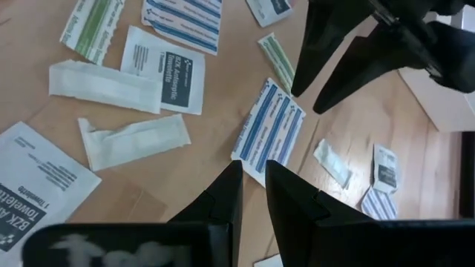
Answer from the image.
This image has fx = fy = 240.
Tell me how to nudge the arm so it's aiming right at the green-striped strip at [93, 28].
[A] 9.7 centimeters left / 6.3 centimeters up
[B] 9.7 centimeters left / 6.3 centimeters down
[C] 9.7 centimeters right / 6.3 centimeters up
[D] 9.7 centimeters right / 6.3 centimeters down
Answer: A
How much does the wrist need to advance for the fingertips to be even with the green-striped strip at [93, 28]?
[A] 3.6 centimeters
[B] 6.0 centimeters
Answer: B
